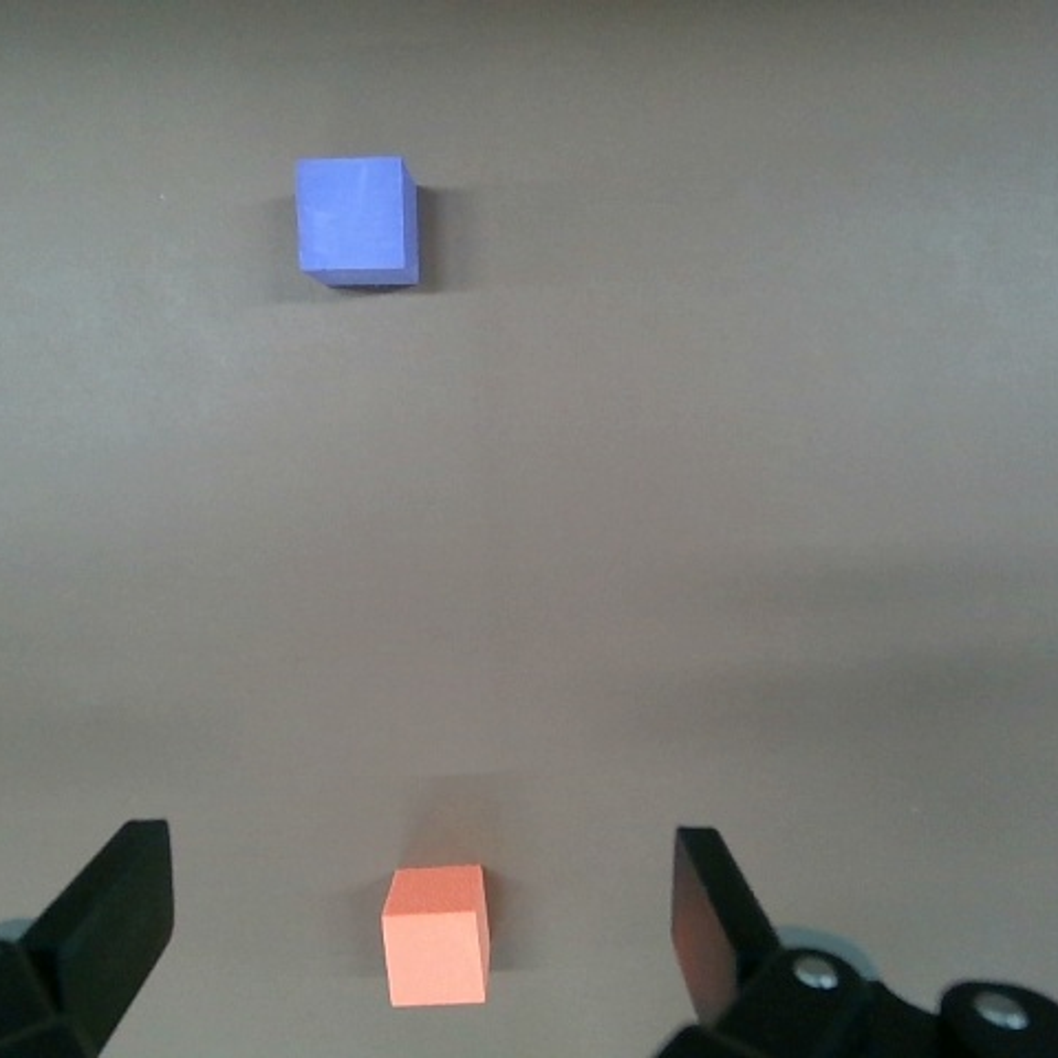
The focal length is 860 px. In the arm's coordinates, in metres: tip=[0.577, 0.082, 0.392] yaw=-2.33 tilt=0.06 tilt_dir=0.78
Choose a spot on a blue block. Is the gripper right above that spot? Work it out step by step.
Blue block: pixel (355, 203)
Where the gripper would land: (498, 555)
Error right in the picture: about -0.072 m
Error up in the picture: about 0.206 m
Picture right, in the arm's axes = (cos(yaw), sin(yaw)) = (cos(-2.33), sin(-2.33)) = (-0.688, -0.725)
Picture up, in the arm's axes = (-sin(yaw), cos(yaw)) = (0.725, -0.688)
Move = error right * picture right + error up * picture up = -0.072 * (-0.688, -0.725) + 0.206 * (0.725, -0.688) = (0.199, -0.090) m
New position = tip + move = (0.577, 0.082) + (0.199, -0.090) = (0.776, -0.008) m
Distance to move = sqrt(0.199^2 + (-0.090)^2) = 0.218 m
Lined up (within 0.02 m)? 0.218 >= 0.02, so no
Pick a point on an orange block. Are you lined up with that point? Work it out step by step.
Orange block: pixel (433, 913)
Where the gripper would land: (498, 555)
Error right in the picture: about -0.042 m
Error up in the picture: about -0.217 m
Picture right, in the arm's axes = (cos(yaw), sin(yaw)) = (cos(-2.33), sin(-2.33)) = (-0.688, -0.725)
Picture up, in the arm's axes = (-sin(yaw), cos(yaw)) = (0.725, -0.688)
Move = error right * picture right + error up * picture up = -0.042 * (-0.688, -0.725) + (-0.217) * (0.725, -0.688) = (-0.128, 0.180) m
New position = tip + move = (0.577, 0.082) + (-0.128, 0.180) = (0.449, 0.262) m
Distance to move = sqrt((-0.128)^2 + 0.180^2) = 0.221 m
Lined up (within 0.02 m)? 0.221 >= 0.02, so no
